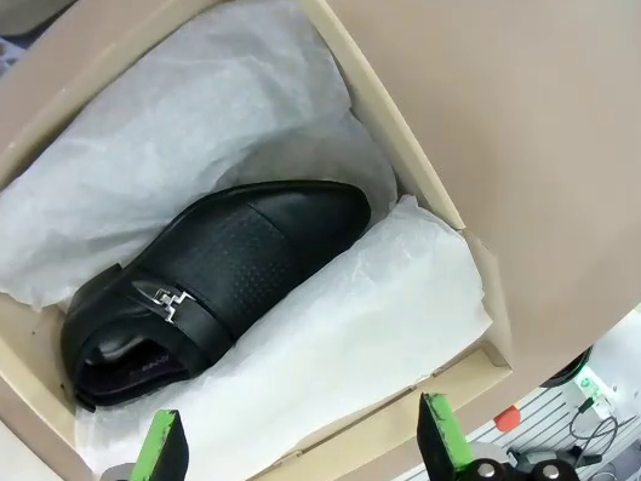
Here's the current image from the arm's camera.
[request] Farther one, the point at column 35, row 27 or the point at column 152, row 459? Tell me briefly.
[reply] the point at column 35, row 27
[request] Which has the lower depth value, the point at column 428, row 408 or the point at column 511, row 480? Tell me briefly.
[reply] The point at column 511, row 480 is nearer the lens.
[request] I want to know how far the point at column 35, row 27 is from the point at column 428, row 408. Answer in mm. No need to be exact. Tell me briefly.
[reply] roughly 454 millimeters
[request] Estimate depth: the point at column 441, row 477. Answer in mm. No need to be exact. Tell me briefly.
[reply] Roughly 101 millimeters from the viewpoint.
